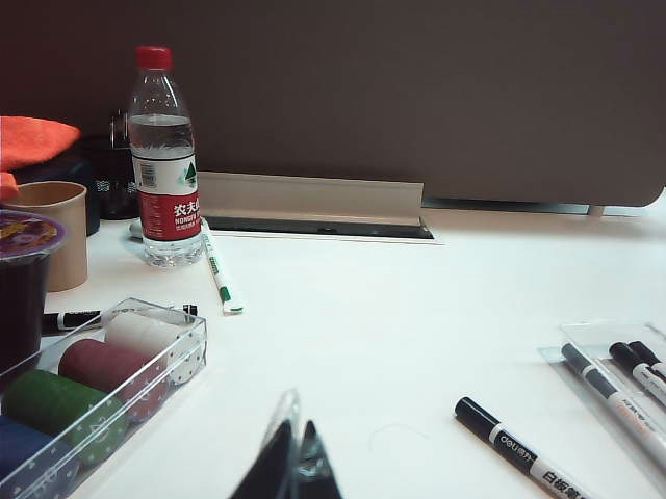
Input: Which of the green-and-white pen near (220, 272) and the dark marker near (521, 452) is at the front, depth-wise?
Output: dark marker
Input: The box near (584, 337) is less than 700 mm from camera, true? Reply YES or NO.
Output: YES
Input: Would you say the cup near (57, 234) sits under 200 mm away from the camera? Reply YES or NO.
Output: NO
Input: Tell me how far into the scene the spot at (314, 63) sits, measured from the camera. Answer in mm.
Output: 666
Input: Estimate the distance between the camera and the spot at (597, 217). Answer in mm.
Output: 809
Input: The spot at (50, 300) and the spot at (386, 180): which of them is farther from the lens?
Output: spot at (386, 180)
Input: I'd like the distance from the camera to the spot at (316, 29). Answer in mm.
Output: 646
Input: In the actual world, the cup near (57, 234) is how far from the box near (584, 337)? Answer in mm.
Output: 461
